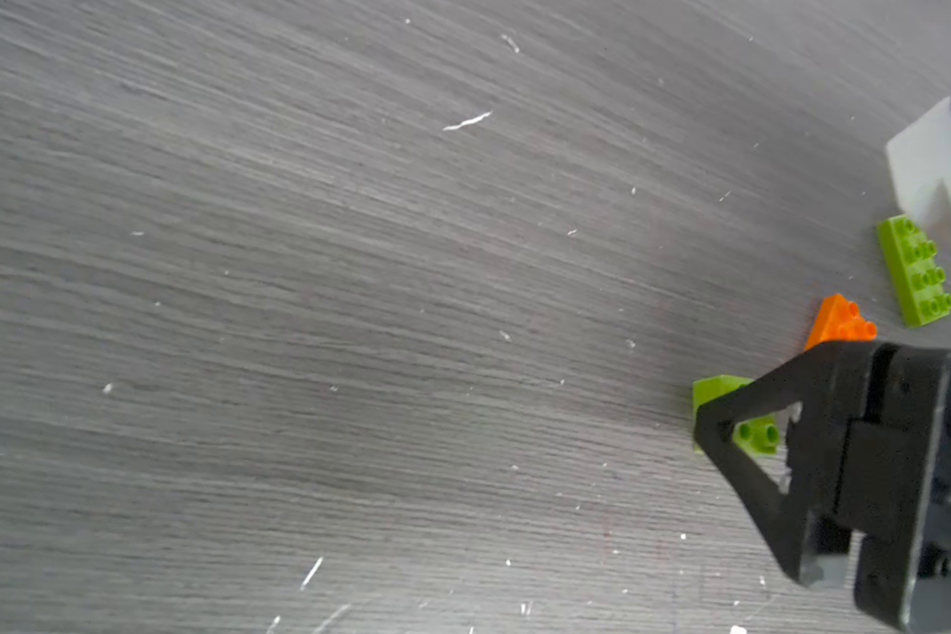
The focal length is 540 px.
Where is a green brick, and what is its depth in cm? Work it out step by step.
Position in the image: (918, 277)
Opposite edges: (895, 217), (933, 320)
Apparent size = sqrt((933 - 895)**2 + (320 - 217)**2) = 110 px
Real size ~ 6.3 cm
Depth = focal length * real size / apparent size = 540 * 6.3 / 110 = 30.9 cm
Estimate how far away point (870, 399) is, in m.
0.14
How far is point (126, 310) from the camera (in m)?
0.17
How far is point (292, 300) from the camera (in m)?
0.19
